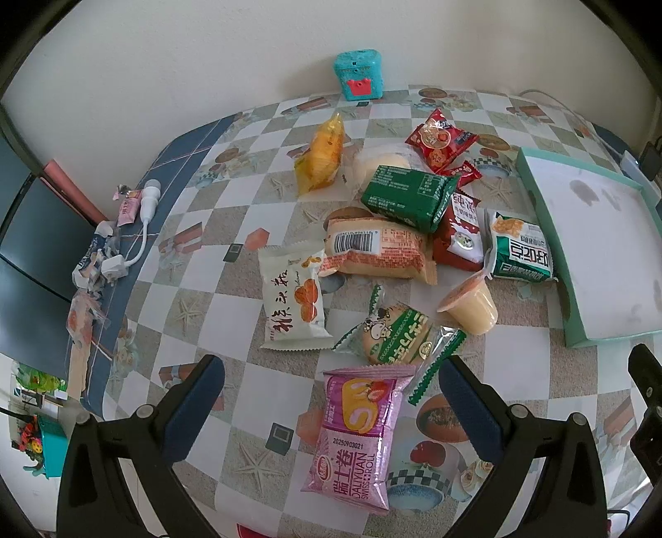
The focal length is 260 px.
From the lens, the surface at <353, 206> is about 26 centimetres away.
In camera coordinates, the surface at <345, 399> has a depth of 15 centimetres.
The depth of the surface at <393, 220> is 20 centimetres.
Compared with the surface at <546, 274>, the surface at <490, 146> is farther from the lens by 10 centimetres.
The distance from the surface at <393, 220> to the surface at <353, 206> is 7 centimetres.
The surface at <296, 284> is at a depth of 19 centimetres.
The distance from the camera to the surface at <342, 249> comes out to 20 centimetres.
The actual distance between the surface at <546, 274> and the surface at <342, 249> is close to 18 centimetres.
